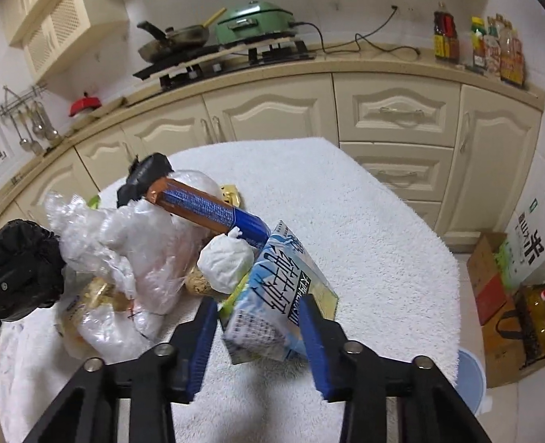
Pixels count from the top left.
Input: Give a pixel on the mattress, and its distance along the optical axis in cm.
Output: No mattress in view.
Input: Give a pixel on a brown-and-blue wrapper, and its distance along the optical axis in cm.
Output: (206,208), 15.0 cm
